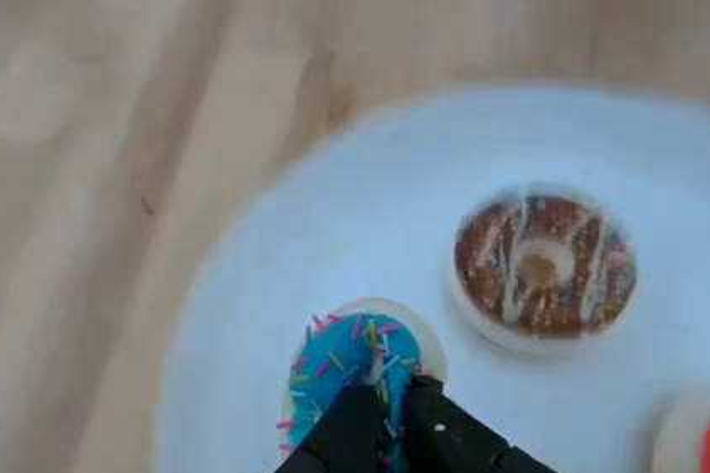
Any idea how wide the tiny brown donut at (544,260) is?

I'd put it at 42 millimetres.

What's the camera's distance to the tiny brown donut at (544,260)?

Approximately 127 millimetres.

